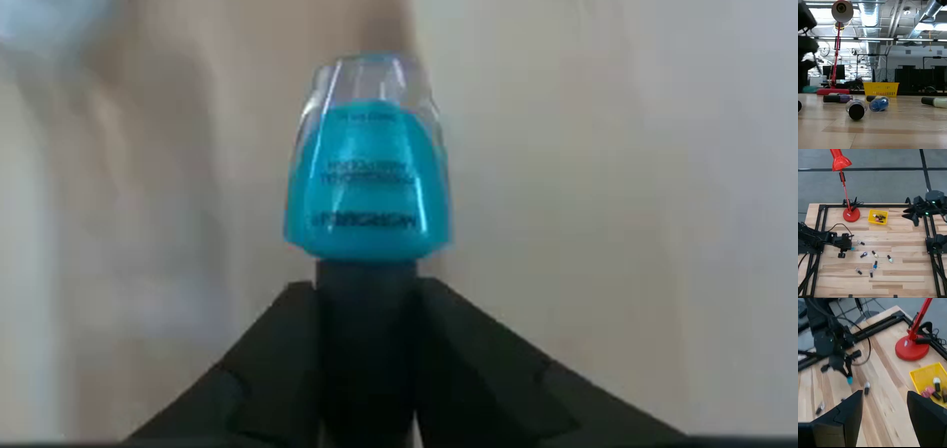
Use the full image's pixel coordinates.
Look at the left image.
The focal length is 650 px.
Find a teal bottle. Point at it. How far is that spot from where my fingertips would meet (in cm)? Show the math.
Where the fingertips would meet: pixel (368, 305), depth ≈ 11.0 cm
Teal bottle: pixel (367, 185), depth ≈ 9.5 cm
Ahead = object depth − fingertip depth = 9.5 − 11.0 = -1.5 cm
Right of the fingertips ≈ -0.2 cm
Down from the fingertips ≈ -2.0 cm
Straight-line distance = √(ahead² + right² + down²) = √((-1.5)² + (-0.2)² + (-2.0)²) = 2.5 cm
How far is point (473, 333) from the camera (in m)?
0.083
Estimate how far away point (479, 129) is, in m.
0.135
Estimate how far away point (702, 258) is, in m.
0.130
